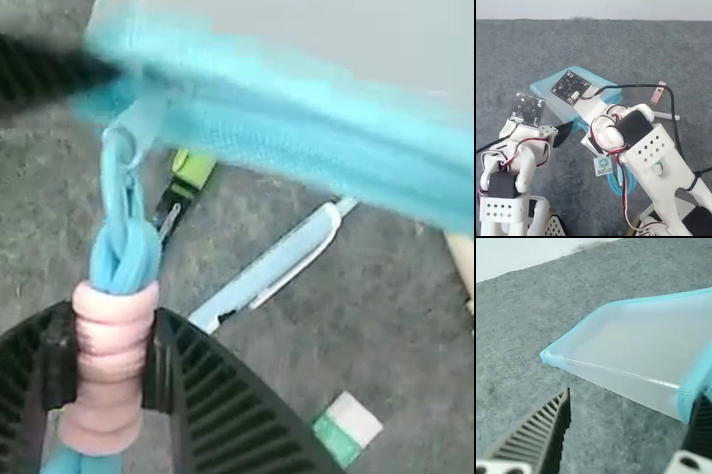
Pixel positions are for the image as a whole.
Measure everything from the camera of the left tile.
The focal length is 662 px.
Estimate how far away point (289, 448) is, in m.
0.092
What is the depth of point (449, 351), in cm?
27.3
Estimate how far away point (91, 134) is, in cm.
25.2
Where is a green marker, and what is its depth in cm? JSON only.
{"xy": [184, 177], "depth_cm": 24.9}
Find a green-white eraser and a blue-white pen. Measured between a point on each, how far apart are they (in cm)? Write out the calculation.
Green-white eraser: at (346, 425), depth ≈ 25.4 cm
Blue-white pen: at (277, 264), depth ≈ 25.8 cm
Offset across the image ≈ 6.6 cm
Depth offset = 25.8 - 25.4 = 0.4 cm
Total distance = √(offset across the image² + depth offset²) = √(6.6² + 0.4²) = 6.6 cm
